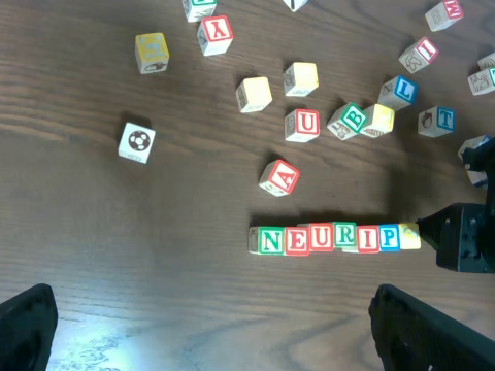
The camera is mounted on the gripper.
Which direction, right or left, do you sweep the red-faced cube @ (x=303, y=119) to get it closer to the gripper, as the camera sees it?

Left.

Reading the objects left to right like words in a sentence, does the yellow-faced cube @ (x=152, y=52) come before or after the red-faced cube @ (x=303, y=119)?

Before.

